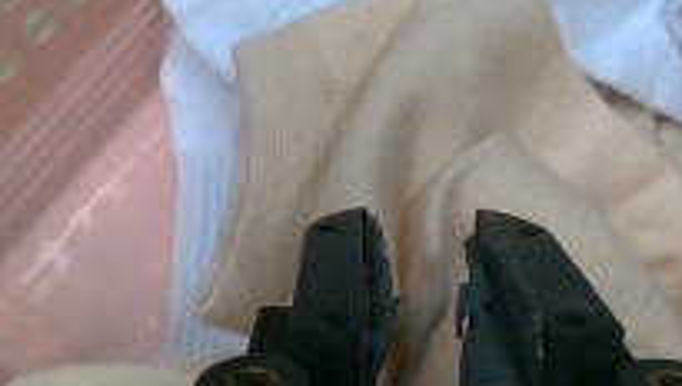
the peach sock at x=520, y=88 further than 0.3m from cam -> Nope.
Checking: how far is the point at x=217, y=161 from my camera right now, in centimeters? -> About 19.2cm.
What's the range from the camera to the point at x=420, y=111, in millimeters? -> About 134mm.
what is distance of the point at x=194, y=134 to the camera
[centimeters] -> About 19.7cm.
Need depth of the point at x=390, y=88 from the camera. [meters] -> About 0.135m.
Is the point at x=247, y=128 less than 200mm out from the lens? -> Yep.
